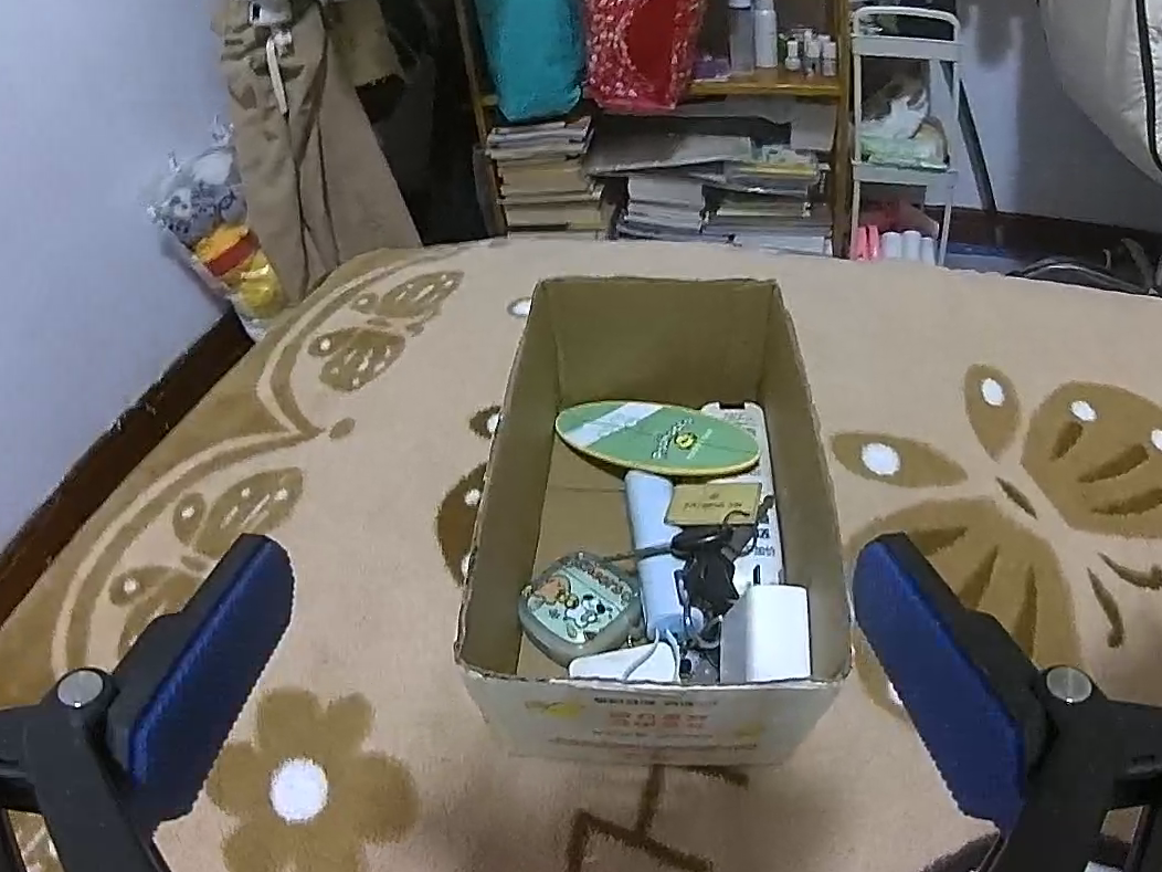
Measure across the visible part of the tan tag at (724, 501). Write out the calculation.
Physical size ≈ 4.8 cm
Edges: (670, 504), (760, 500)
Size in pixels = sqrt((760 - 670)^2 + (504 - 500)^2) = 90 px
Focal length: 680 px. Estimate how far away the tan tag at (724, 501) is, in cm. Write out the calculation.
Depth = focal length * physical size / size in pixels = 680 * 4.8 / 90 = 36.3 cm
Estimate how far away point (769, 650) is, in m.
0.247
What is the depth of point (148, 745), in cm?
5.6
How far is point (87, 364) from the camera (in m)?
1.018
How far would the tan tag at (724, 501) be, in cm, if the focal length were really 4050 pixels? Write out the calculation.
Depth = focal length * physical size / size in pixels = 4050 * 4.8 / 90 = 216.0 cm
